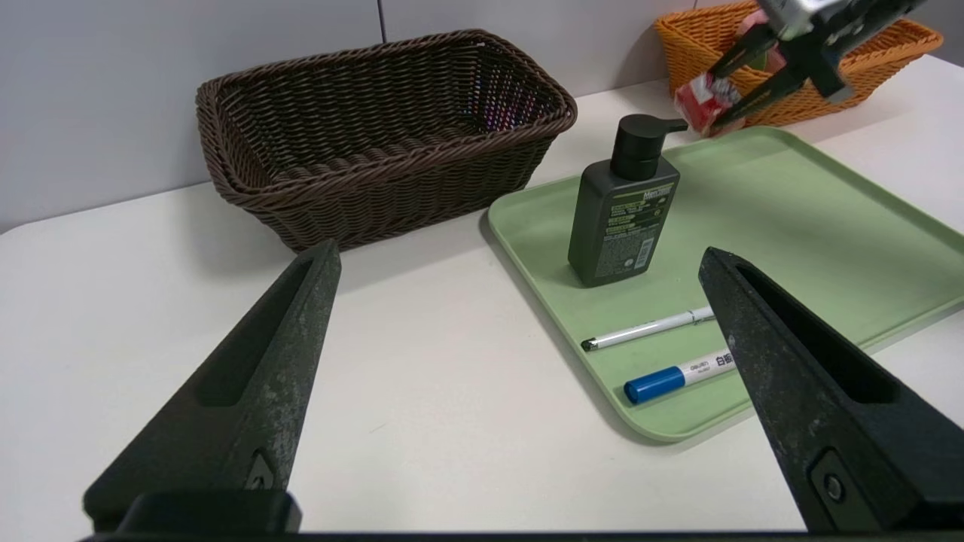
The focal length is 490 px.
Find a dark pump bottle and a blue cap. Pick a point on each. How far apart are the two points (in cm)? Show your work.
Dark pump bottle: pixel (627, 185), depth ≈ 32.9 cm
Blue cap: pixel (654, 385), depth ≈ 32.0 cm
Difference across the image ≈ 13.4 cm
Depth difference = 32.9 - 32.0 = 0.9 cm
Straight-line distance = √(difference across the image² + depth difference²) = √(13.4² + 0.9²) = 13.4 cm
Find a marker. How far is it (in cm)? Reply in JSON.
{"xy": [697, 315], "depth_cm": 37.1}
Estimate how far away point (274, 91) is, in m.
0.456
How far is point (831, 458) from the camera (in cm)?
7.6
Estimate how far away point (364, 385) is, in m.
0.340
